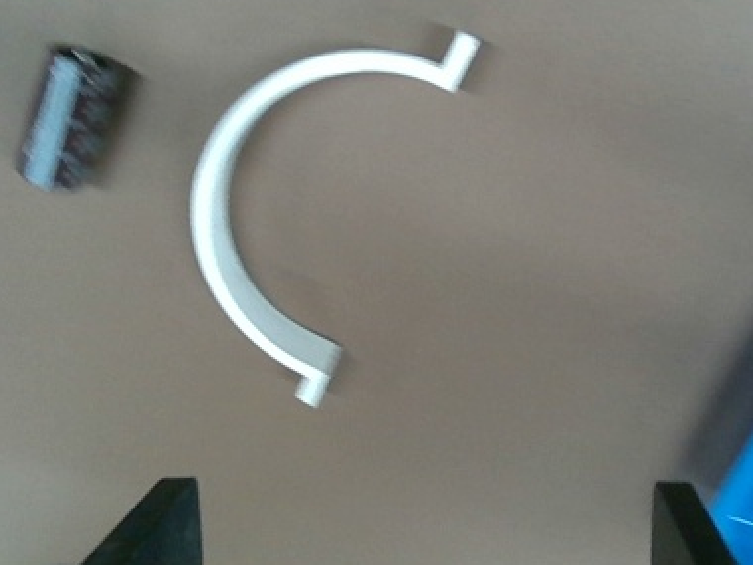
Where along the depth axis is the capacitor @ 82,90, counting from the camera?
33.1 cm
